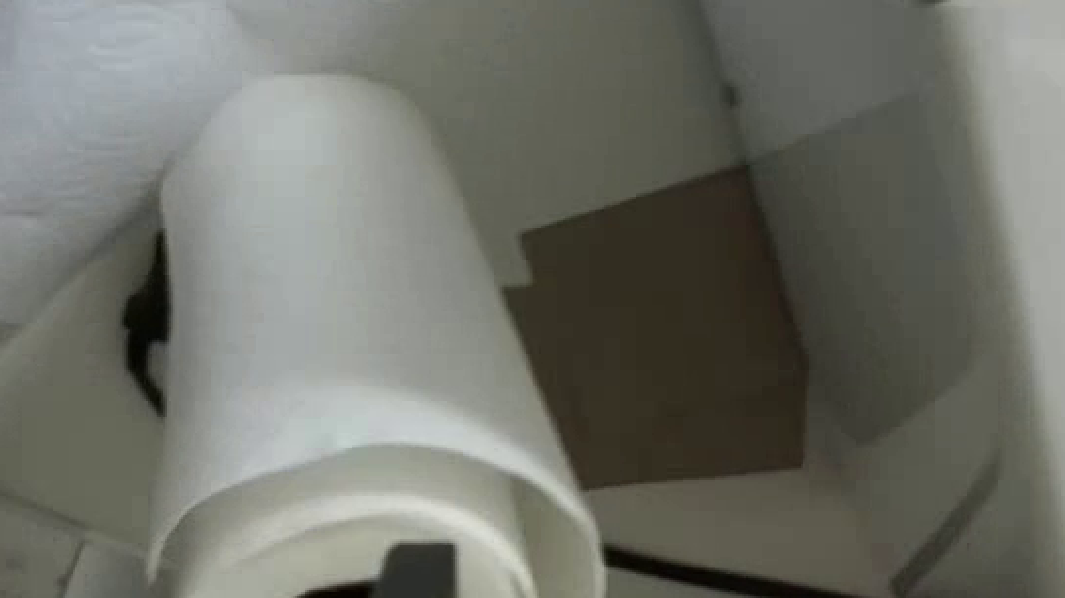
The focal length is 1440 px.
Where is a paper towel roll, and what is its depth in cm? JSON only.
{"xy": [361, 439], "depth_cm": 29.5}
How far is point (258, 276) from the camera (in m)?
0.374
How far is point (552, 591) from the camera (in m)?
0.329
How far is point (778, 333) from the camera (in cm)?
59.3
